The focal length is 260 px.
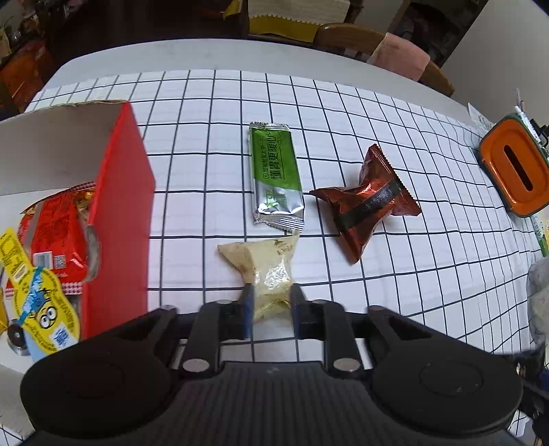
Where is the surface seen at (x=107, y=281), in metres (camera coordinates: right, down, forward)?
(-0.090, 0.028, 0.118)

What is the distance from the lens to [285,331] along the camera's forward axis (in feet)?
0.69

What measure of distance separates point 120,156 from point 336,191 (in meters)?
0.18

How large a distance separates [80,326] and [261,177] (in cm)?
20.2

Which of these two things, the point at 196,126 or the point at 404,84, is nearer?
the point at 196,126

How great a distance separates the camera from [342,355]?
0.06 m

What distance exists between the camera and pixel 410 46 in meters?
0.50

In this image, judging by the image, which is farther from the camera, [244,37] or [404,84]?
[244,37]

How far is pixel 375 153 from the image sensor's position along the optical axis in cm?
25.0

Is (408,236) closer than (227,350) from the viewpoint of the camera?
No

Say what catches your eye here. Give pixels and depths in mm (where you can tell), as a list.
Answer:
- open red box [120,213]: 142 mm
- red packet [55,226]: 159 mm
- pale gold snack packet [264,264]: 187 mm
- orange tissue box [515,168]
- crumpled red-brown packet [367,202]: 220 mm
- green bar packet [276,171]: 248 mm

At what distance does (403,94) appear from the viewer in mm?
412

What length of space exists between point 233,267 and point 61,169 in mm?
200

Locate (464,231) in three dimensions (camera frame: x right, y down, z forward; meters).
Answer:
(0.289, 0.004, 0.307)

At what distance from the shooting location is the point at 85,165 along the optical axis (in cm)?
18.9

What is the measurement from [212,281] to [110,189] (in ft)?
0.39

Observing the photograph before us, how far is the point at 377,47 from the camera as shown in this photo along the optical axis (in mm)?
530

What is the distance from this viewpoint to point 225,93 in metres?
0.31
